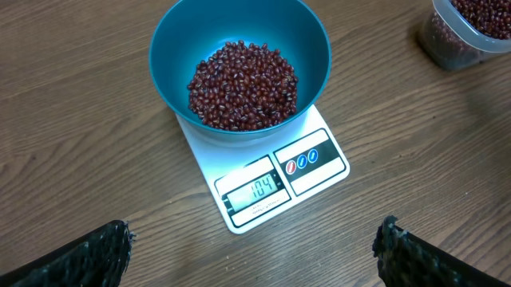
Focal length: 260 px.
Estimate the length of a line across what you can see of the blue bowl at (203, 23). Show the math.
Actual size ≈ 16.1 cm
Edges: (150, 70), (329, 70)
Size in the image = 329 - 150 = 179 px
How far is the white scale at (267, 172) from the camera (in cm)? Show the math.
Actual size ≈ 15.1 cm
Edges: (204, 177), (321, 118)
Size in the image = √((321 - 204)² + (177 - 118)²) = 131 px
Depth = focal length × actual size / size in the image = 260 × 15.1 / 131 = 30.0 cm
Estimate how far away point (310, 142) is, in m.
0.298
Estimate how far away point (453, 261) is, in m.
0.066
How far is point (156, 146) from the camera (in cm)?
31.4
